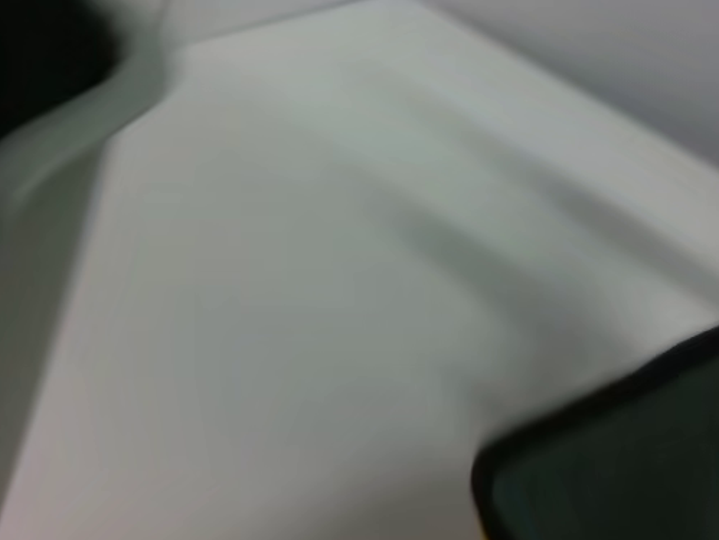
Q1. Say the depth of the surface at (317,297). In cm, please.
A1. It's roughly 44.7 cm from the lens.

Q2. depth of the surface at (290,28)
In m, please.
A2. The surface at (290,28) sits about 0.717 m away.

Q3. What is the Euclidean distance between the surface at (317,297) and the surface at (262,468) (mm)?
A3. Somewhere around 122 mm.

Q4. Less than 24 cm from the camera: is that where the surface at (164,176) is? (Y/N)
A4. N.

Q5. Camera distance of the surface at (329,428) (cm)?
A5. Close to 37.7 cm.

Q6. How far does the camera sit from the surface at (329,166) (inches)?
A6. It's 22.1 in away.

